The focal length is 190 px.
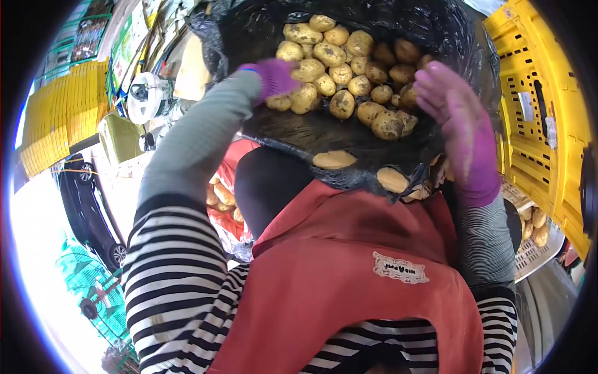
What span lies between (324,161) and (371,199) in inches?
4.70

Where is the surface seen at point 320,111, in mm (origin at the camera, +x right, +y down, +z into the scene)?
(54, -276, 625)

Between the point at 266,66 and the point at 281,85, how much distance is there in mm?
43

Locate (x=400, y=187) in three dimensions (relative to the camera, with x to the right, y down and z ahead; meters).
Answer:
(0.160, -0.006, 0.293)

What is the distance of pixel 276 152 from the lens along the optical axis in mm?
342

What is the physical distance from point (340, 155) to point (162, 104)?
90.9cm

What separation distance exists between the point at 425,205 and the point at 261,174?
1.112 ft

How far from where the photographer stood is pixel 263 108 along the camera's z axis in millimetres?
495

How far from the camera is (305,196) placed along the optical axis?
1.031 feet

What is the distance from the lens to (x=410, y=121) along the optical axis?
1.510 ft

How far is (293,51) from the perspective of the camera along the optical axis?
463mm

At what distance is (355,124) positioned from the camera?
577 mm

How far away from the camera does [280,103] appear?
47.3 cm

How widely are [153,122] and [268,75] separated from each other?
1138 mm

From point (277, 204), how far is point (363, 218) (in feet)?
0.510

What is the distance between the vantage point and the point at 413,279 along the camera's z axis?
145 mm

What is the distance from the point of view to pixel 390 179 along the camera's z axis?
0.292m

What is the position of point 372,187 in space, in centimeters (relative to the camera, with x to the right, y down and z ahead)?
(11.0, -0.6, 30.0)
